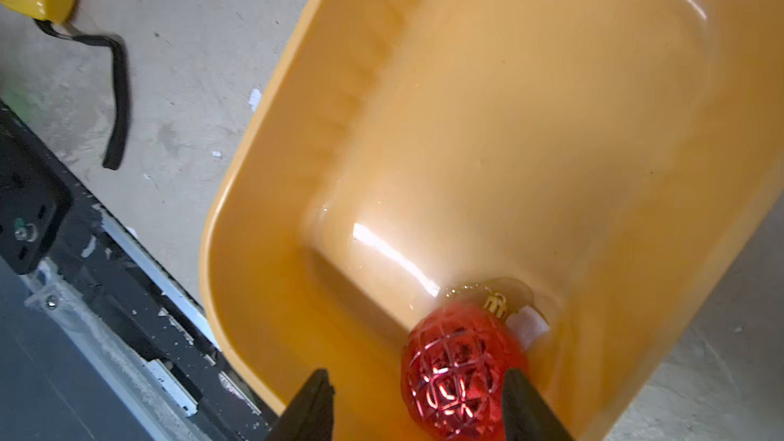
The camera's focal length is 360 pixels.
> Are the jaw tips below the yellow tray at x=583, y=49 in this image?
Yes.
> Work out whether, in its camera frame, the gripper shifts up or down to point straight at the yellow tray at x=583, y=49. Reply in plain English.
Move up in the image.
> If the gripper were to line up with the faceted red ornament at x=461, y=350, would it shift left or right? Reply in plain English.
The answer is right.
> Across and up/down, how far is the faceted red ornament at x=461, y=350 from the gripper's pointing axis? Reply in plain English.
Go 1.7 cm to the right and 2.9 cm down.
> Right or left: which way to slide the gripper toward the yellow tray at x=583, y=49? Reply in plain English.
The yellow tray at x=583, y=49? right.
